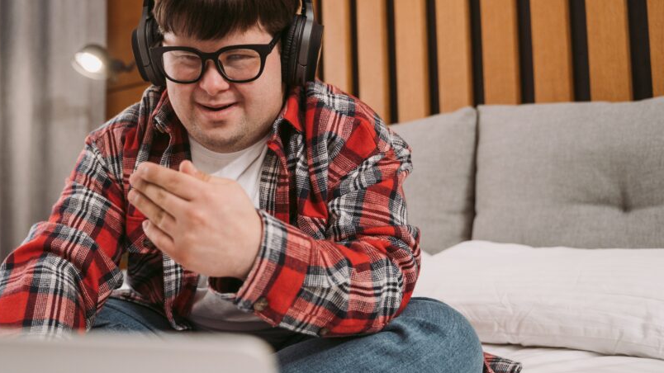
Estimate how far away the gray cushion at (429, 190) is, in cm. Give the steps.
Edge pixels: (434, 115), (458, 243)
Real span: about 31.4 cm
Apparent span = sqrt((458 - 434)^2 + (243 - 115)^2) = 130 px
Focal length: about 660 px
Depth = focal length * real span / apparent span = 660 * 31.4 / 130 = 159.4 cm
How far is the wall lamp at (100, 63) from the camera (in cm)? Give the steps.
Edge pixels: (81, 47), (130, 72)
Real span: about 20.6 cm
Apparent span = sqrt((130 - 81)^2 + (72 - 47)^2) = 55 px
Depth = focal length * real span / apparent span = 660 * 20.6 / 55 = 247.2 cm
